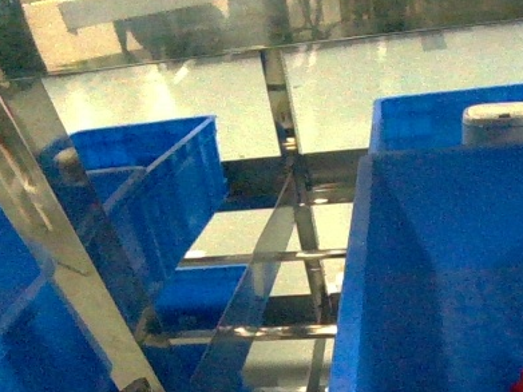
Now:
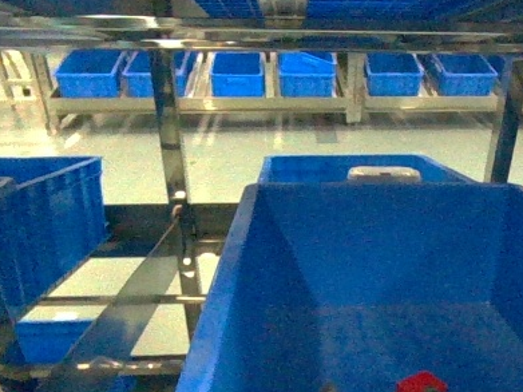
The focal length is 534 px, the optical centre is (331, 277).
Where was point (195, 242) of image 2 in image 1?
[309, 192]
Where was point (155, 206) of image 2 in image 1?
[269, 159]
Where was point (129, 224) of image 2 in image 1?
[246, 177]
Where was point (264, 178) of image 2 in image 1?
[376, 135]
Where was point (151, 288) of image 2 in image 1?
[274, 245]
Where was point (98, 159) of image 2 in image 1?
[212, 119]
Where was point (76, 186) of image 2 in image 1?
[197, 151]
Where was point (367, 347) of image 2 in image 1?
[489, 318]
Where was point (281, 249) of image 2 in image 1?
[398, 219]
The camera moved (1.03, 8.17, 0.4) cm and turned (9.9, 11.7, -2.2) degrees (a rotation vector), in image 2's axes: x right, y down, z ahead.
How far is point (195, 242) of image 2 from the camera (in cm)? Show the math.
Match in image 1: (309, 192)
Lens distortion: small
Corrected for the turn = (309, 192) rotated by (-9.9, -11.7, 2.2) degrees = (200, 281)
Parallax in y = 281 - 242 = 39 px
Pixels from centre = 281 - 277 = 4 px
Depth = (focal length * move down - pixels from centre * move ahead) / parallax = (534 * 8.17 - 4 * 0.4) / 39 = (4362.78 - 1.6) / 39 = 4361.18 / 39 = 111.8 cm
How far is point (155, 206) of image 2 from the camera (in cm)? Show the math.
Match in image 1: (269, 159)
Lens distortion: small
Corrected for the turn = (269, 159) rotated by (-9.9, -11.7, 2.2) degrees = (160, 246)
Parallax in y = 246 - 206 = 40 px
Pixels from centre = 246 - 277 = -31 px
Depth = (focal length * move down - pixels from centre * move ahead) / parallax = (534 * 8.17 - (-31) * 0.4) / 40 = (4362.78 - (-12.4)) / 40 = 4375.18 / 40 = 109.4 cm
